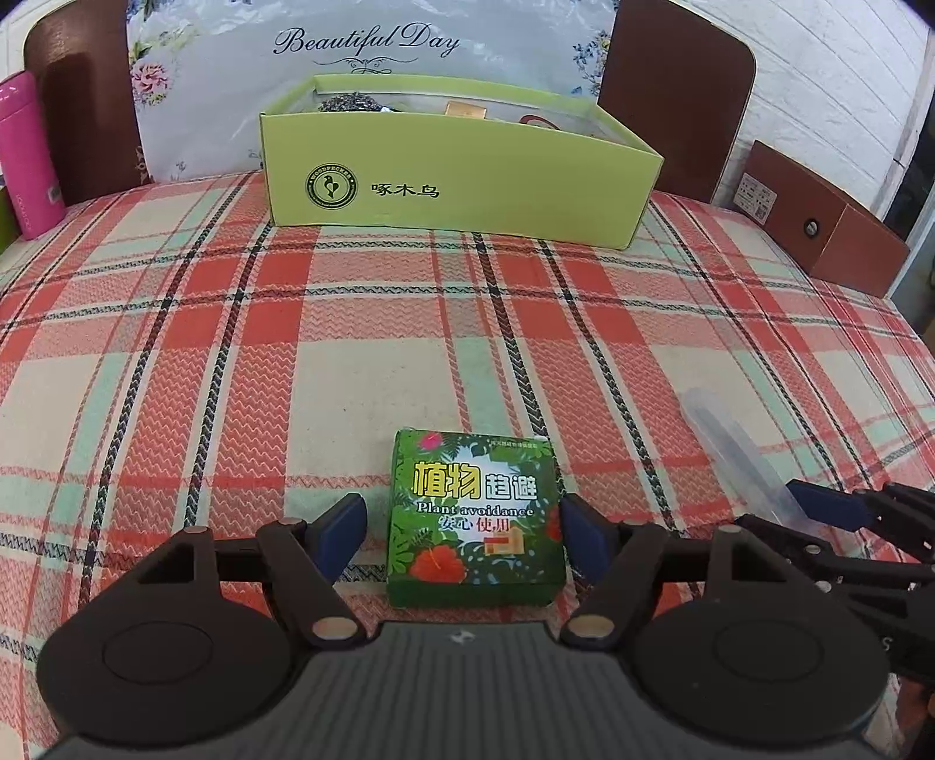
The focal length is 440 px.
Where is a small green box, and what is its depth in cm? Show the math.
Pixel: (477, 518)
Opposite edges: (388, 517), (559, 520)
Size in the image = sqrt((559 - 388)^2 + (520 - 517)^2) = 171 px
Physical size ≈ 5.6 cm
Distance = focal length * physical size / size in the image = 440 * 5.6 / 171 = 14.4 cm
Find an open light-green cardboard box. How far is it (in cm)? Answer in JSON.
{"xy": [456, 175], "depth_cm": 26.3}
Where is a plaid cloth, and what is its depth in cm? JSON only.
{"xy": [291, 375], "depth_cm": 19.9}
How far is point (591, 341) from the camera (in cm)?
24.3
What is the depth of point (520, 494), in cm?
14.3
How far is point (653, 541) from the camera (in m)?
0.089
